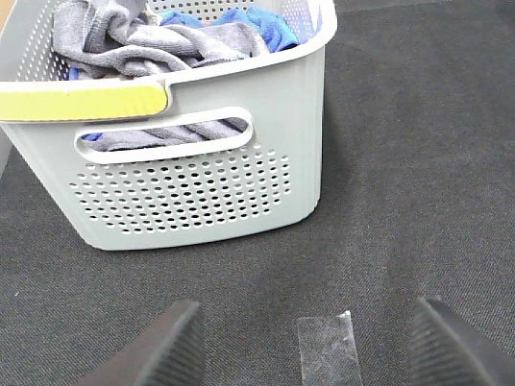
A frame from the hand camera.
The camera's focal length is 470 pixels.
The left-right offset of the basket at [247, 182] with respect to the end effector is 0.04 m left.
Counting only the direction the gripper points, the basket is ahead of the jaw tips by 0.27 m.
